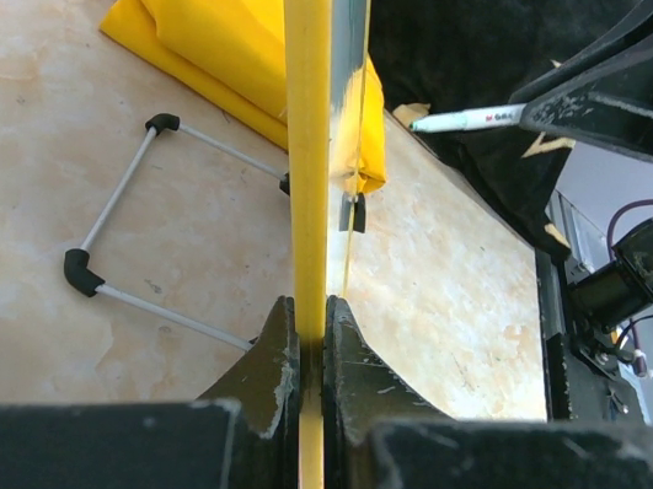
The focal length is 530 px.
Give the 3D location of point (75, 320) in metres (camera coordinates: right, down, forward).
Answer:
(-0.116, 0.035, 0.242)

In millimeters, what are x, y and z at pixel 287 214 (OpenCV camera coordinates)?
(-29, -22, 389)

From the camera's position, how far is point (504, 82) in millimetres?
590

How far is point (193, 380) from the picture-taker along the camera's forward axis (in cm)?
26.2

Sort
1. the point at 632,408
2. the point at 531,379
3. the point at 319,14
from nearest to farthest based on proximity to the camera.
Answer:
1. the point at 319,14
2. the point at 531,379
3. the point at 632,408

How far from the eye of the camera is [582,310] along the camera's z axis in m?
0.599

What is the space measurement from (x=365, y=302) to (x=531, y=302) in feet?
0.847

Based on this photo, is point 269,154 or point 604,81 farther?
point 269,154

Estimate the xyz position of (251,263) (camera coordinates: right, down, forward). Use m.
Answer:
(-0.048, 0.012, 0.336)

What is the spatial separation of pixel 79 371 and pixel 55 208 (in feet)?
0.299

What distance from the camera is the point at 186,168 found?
352 mm

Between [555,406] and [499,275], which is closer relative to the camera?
[555,406]

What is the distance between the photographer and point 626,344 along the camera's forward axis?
622mm

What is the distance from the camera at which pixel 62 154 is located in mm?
294

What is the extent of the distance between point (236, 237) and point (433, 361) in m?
0.173

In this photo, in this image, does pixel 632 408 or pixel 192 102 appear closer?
pixel 192 102

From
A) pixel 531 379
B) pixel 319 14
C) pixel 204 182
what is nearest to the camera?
pixel 319 14

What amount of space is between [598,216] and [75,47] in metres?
0.832

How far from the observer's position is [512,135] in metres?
0.608

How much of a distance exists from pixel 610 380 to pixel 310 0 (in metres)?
0.594

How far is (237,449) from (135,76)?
388 mm

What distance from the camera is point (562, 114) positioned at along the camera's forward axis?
0.279 meters

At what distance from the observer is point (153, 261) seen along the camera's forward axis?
0.949 ft
